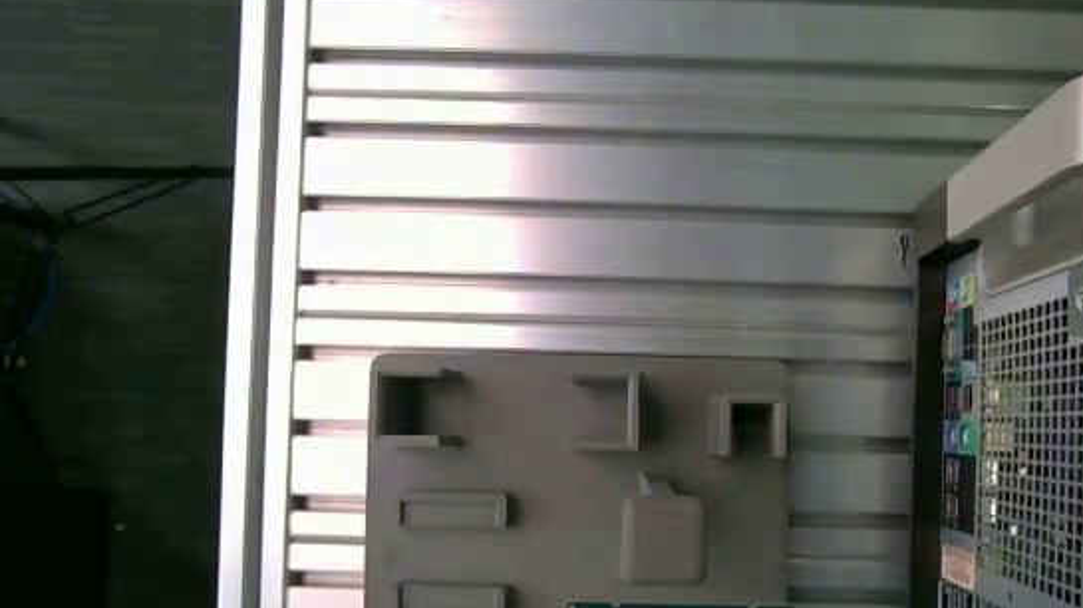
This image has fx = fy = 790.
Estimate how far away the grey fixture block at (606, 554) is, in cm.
40.9
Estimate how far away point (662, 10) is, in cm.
42.1
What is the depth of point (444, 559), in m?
0.407
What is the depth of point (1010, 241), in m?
0.332
